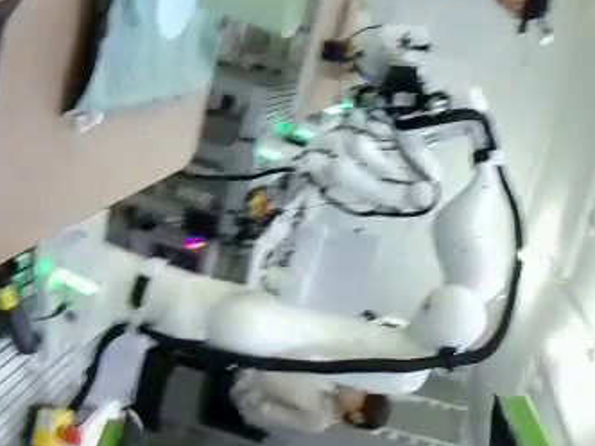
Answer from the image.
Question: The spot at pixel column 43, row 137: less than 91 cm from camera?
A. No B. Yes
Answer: B. Yes

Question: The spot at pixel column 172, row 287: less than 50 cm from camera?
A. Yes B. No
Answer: B. No

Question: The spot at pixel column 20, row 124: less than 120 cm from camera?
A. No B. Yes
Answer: B. Yes

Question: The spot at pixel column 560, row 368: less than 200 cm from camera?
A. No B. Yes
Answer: A. No

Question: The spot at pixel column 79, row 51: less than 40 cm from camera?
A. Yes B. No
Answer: B. No

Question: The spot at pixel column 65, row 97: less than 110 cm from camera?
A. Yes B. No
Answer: A. Yes

